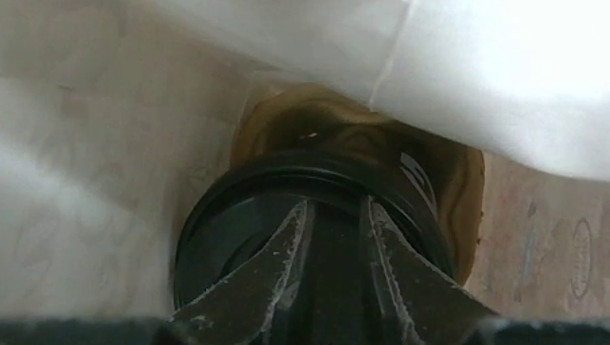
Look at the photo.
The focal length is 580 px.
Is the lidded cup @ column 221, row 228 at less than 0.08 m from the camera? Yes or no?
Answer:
no
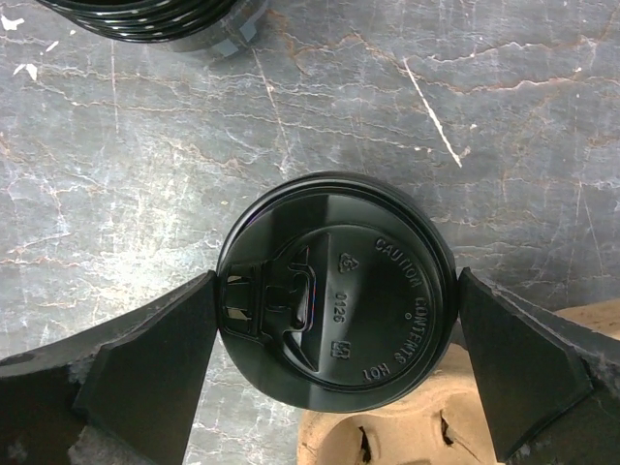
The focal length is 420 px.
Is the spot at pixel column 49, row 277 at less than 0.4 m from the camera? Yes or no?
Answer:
yes
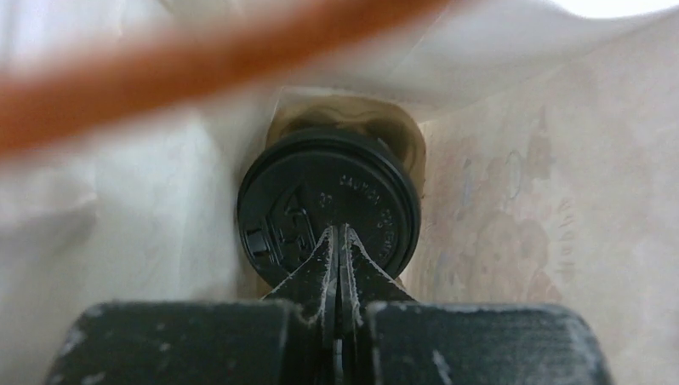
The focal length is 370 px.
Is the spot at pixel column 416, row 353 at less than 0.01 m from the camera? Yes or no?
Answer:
no
